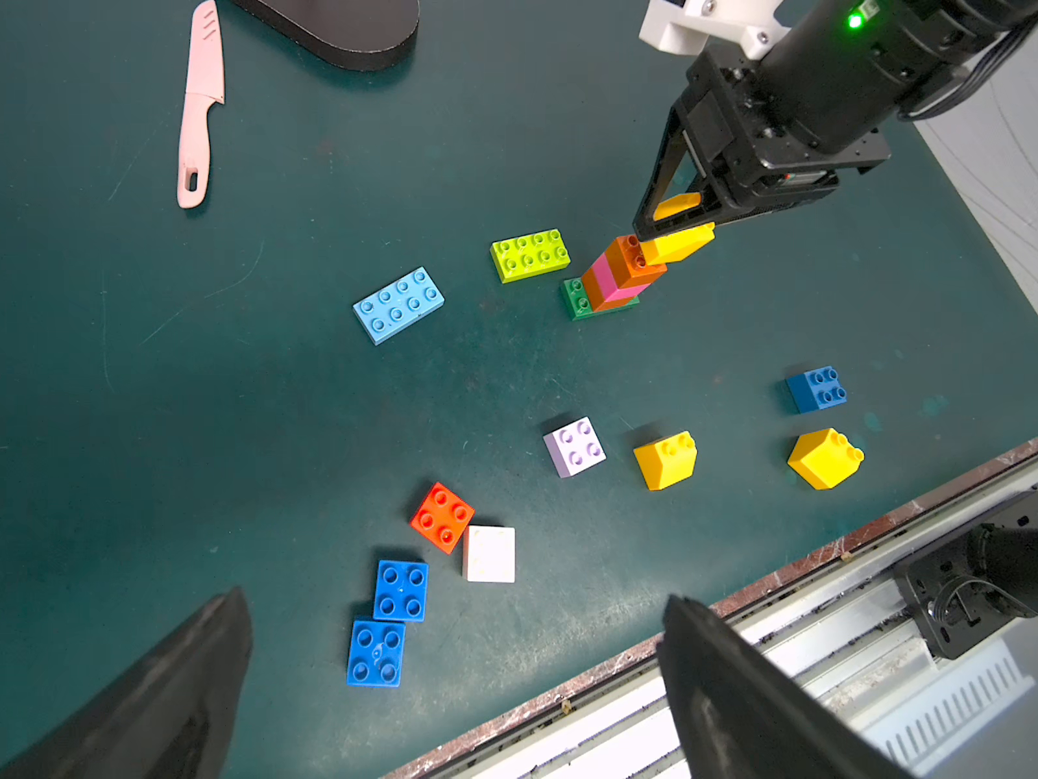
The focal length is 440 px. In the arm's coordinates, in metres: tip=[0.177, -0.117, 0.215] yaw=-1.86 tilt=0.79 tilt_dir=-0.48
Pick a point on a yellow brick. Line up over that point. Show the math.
Yellow brick: pixel (824, 458)
Spot straight below the gripper: (399, 562)
Gap right in the image ≈ 0.328 m
Gap up in the image ≈ 0.067 m
Image right, in the arm's axes = (cos(yaw), sin(yaw)) = (cos(-1.86), sin(-1.86)) = (-0.285, -0.958)
Image up, in the arm's axes = (-sin(yaw), cos(yaw)) = (0.958, -0.285)
Move = gap right × image right + gap up × image up = 0.328 × (-0.285, -0.958) + 0.067 × (0.958, -0.285) = (-0.029, -0.333) m
New position = tip + move = (0.177, -0.117) + (-0.029, -0.333) = (0.148, -0.450) m
Distance to move = √((-0.029)² + (-0.333)²) = 0.334 m
Already lined up (within 0.02 m)? 0.334 ≥ 0.02, so no
